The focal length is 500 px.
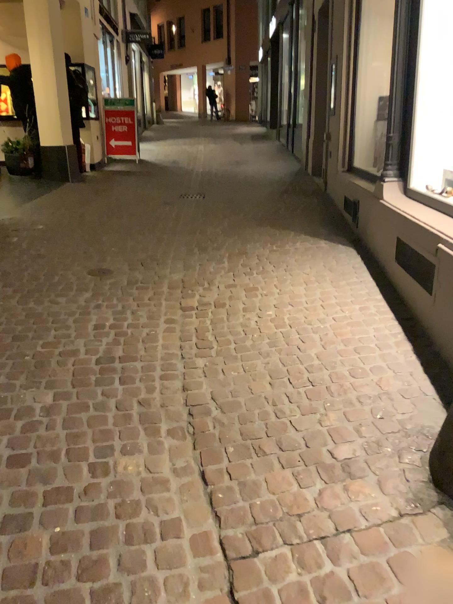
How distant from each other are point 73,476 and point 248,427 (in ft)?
2.35

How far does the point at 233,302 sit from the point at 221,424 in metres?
1.31

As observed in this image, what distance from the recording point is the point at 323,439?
200 cm

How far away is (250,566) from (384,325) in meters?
1.75

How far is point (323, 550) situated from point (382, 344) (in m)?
1.37

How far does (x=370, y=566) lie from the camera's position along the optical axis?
147 centimetres

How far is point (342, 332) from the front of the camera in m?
2.83

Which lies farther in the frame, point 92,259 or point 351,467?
point 92,259

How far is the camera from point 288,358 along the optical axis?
261 centimetres

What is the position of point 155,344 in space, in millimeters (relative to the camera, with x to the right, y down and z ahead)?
(-390, 274, 2791)

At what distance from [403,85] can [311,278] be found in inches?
60.1

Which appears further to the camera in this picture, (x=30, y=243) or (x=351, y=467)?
(x=30, y=243)

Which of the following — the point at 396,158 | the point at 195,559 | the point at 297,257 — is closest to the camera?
the point at 195,559

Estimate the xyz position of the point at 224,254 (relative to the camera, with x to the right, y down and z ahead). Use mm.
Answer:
(-12, -348, 4285)

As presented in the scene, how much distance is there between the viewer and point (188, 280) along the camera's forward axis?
3727 mm

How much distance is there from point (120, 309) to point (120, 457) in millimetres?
1434

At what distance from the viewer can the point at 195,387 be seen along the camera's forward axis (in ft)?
7.89

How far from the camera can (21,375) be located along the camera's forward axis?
2.45 m

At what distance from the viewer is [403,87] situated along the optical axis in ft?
11.7

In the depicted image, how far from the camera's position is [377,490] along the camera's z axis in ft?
5.70

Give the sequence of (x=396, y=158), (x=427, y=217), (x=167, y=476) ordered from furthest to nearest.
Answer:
(x=396, y=158) > (x=427, y=217) > (x=167, y=476)

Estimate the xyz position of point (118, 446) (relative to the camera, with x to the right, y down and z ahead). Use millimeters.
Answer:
(-428, 599, 1989)

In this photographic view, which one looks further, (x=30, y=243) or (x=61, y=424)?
(x=30, y=243)
